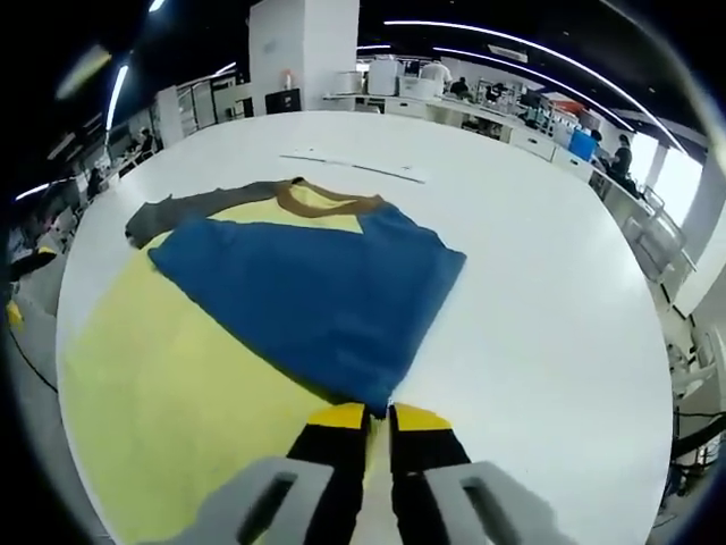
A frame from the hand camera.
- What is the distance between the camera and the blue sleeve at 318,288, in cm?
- The camera is 16.9 cm from the blue sleeve at 318,288.
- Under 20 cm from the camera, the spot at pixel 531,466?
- yep
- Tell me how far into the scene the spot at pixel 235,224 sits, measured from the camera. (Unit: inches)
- About 8.7 in.
